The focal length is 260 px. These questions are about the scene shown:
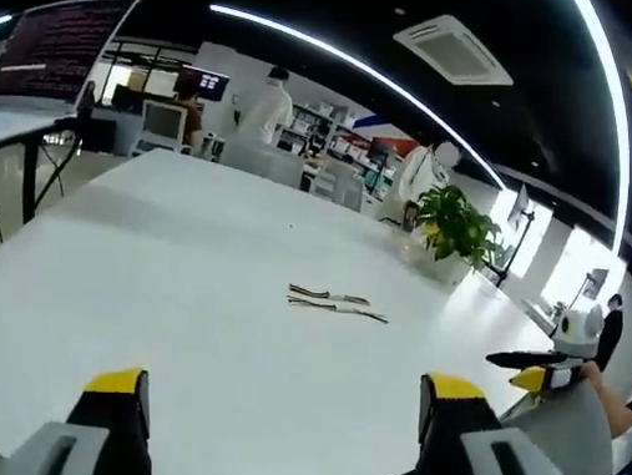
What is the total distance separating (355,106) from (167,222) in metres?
6.046

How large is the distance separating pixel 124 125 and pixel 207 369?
14.702ft

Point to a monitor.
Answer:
[49,69]

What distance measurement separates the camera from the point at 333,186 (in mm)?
2916

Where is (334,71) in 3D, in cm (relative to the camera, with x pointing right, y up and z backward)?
(48.6, 353.8, -480.6)

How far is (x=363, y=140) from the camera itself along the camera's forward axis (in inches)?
218.71

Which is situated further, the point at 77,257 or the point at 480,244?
the point at 480,244

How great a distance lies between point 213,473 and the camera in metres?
0.112

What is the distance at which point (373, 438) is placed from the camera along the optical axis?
0.637 ft

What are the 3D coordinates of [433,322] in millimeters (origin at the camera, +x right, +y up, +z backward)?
(261, -180, -515)

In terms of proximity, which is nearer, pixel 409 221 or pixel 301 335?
pixel 301 335

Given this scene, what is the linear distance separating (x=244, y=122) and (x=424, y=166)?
1.715 meters

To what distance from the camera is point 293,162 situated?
139.1 cm

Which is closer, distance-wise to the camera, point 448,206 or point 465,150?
point 448,206

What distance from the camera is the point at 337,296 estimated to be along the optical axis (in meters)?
0.436

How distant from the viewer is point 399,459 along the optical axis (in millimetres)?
175

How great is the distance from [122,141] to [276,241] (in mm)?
4212

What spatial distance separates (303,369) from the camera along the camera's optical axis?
250mm

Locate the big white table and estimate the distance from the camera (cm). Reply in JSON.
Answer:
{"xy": [142, 318], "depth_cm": 20.8}
